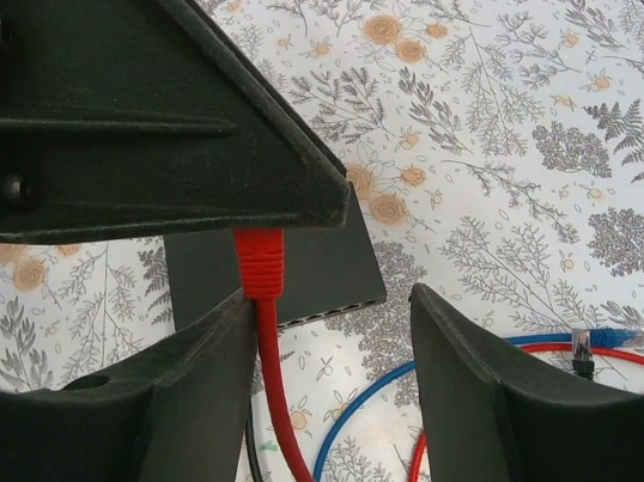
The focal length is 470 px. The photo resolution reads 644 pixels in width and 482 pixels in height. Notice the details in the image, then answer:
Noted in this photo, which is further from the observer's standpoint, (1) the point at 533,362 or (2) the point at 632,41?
(2) the point at 632,41

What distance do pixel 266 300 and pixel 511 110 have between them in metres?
0.378

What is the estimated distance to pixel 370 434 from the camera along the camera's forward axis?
13.20 inches

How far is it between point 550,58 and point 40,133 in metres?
0.477

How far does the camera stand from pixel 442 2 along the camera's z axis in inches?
19.11

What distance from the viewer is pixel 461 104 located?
1.428 ft

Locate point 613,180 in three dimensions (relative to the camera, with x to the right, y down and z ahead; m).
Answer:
(0.252, -0.053, 0.394)

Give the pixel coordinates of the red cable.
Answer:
[277, 388]

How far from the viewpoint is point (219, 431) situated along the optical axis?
0.096 metres

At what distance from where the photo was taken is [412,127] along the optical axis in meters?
0.430

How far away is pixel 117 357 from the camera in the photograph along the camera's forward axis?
371 mm

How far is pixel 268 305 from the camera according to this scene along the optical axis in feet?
0.442

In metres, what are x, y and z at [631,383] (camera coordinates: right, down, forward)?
(0.226, 0.104, 0.333)

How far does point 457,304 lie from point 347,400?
112 mm

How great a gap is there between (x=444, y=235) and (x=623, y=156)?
179 mm

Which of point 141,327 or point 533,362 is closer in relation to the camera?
point 533,362

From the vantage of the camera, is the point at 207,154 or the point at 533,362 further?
the point at 207,154

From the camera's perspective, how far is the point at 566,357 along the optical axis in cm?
34.4
